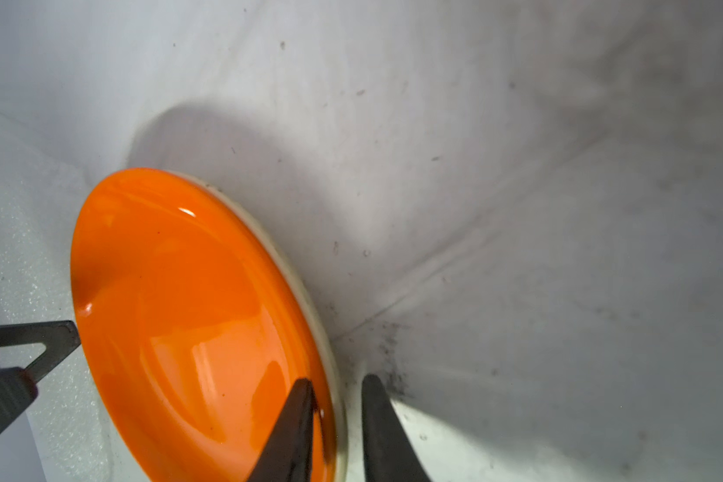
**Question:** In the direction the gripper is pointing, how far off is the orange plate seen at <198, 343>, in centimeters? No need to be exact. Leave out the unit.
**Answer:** 3

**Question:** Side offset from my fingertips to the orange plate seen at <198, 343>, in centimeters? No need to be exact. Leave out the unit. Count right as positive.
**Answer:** -6

